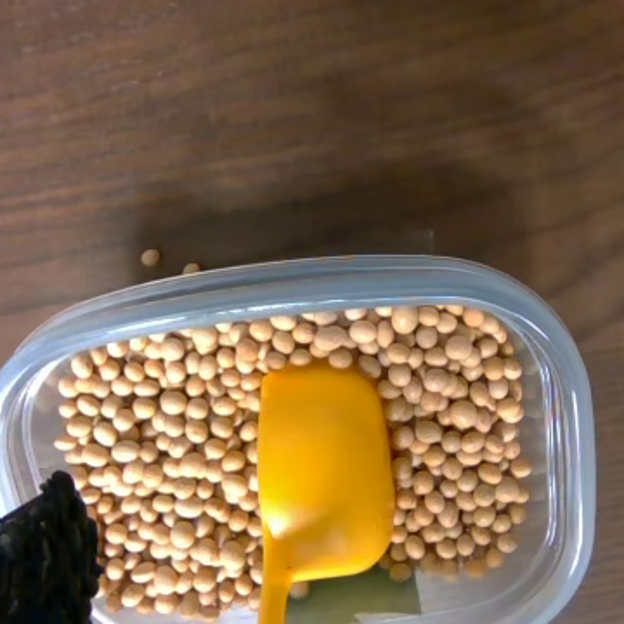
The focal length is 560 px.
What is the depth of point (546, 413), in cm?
15.7
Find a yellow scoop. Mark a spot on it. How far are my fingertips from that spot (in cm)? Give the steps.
Where the fingertips would meet: pixel (349, 515), depth: about 9.5 cm
Yellow scoop: pixel (326, 484), depth: about 15.6 cm
Forward = object depth - fingertip depth = 15.6 - 9.5 = 6.1 cm
Right of the fingertips: about -0.6 cm
Down from the fingertips: about 1.4 cm
Distance = sqrt(forward^2 + right^2 + down^2) = sqrt(6.1^2 + (-0.6)^2 + 1.4^2) = 6.3 cm
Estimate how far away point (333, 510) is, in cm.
15.6
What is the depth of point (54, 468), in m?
0.16
